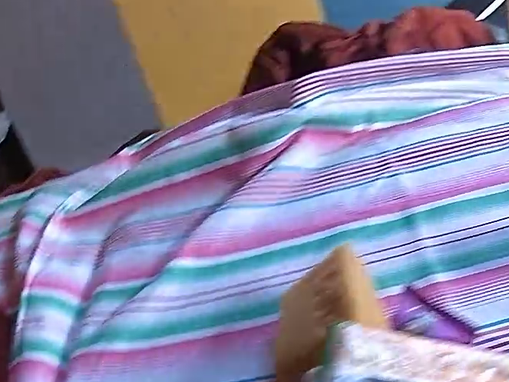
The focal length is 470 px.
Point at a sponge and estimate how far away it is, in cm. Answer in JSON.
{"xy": [337, 290], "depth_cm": 24.8}
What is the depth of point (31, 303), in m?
0.358
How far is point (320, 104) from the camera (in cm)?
39.6
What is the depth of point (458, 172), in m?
0.347
